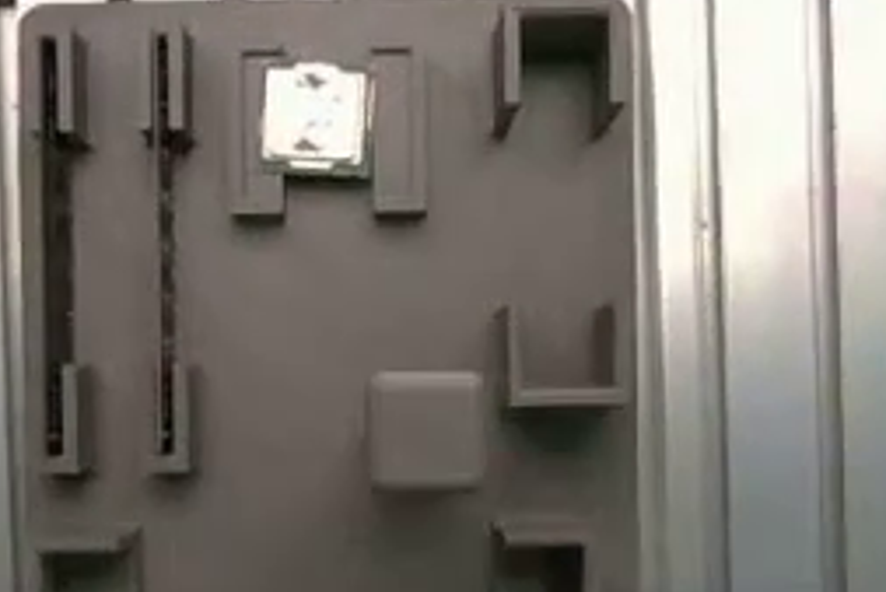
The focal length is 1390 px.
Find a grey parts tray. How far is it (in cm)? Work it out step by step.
Location: (327, 229)
Edges: (28, 326), (630, 316)
Size in pixels = sqrt((630 - 28)^2 + (326 - 316)^2) = 602 px
Physical size: about 19.3 cm
Depth = focal length * physical size / size in pixels = 1390 * 19.3 / 602 = 44.6 cm
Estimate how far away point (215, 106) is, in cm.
46.5
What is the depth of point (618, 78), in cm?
42.7
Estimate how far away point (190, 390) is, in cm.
46.9
